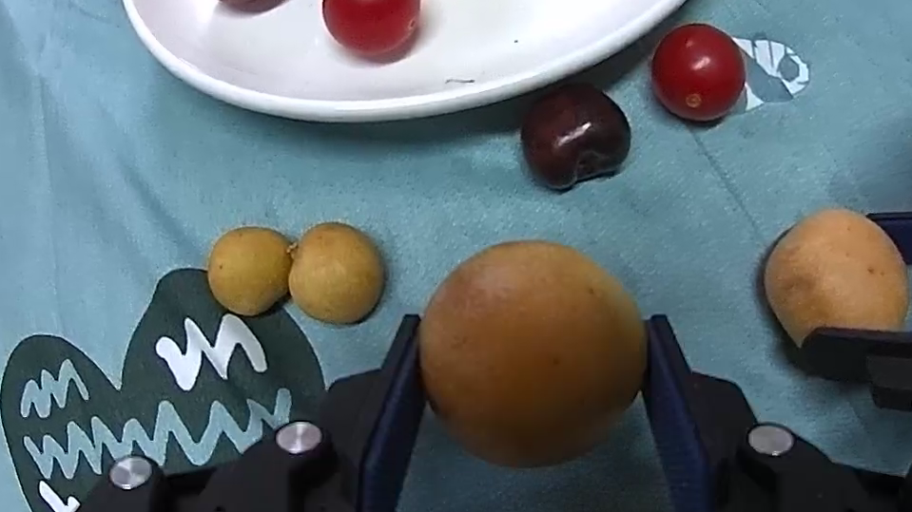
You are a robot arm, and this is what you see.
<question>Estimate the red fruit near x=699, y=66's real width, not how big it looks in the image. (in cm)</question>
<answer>roughly 2.9 cm</answer>
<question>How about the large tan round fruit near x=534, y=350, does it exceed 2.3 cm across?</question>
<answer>yes</answer>
